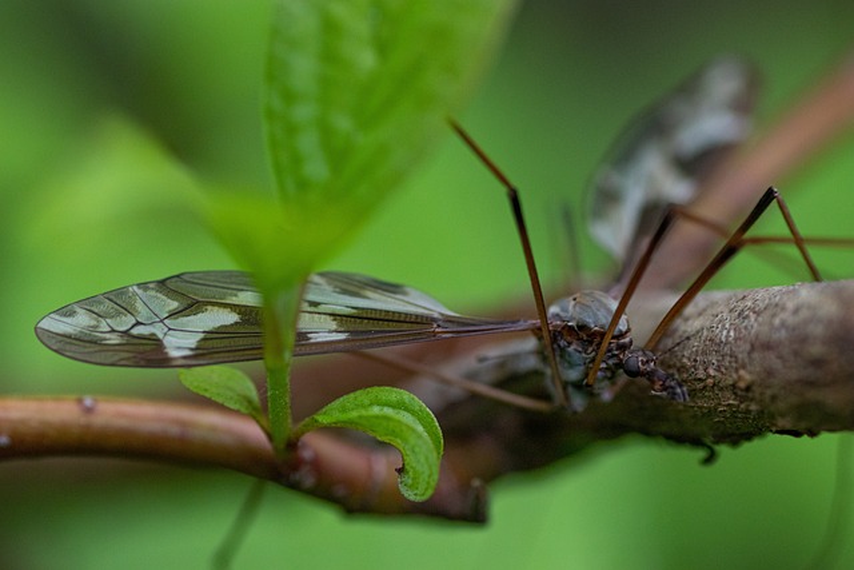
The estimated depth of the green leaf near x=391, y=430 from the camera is 0.071 m.
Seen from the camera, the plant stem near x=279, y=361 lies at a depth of 0.069 m.
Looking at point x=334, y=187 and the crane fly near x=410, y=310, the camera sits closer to point x=334, y=187.
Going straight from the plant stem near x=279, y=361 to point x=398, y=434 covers 0.006 m.
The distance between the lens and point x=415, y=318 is 0.089 m.
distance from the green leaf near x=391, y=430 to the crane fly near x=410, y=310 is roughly 0.019 m
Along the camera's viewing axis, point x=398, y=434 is 0.070 m out.
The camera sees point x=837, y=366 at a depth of 0.065 m.
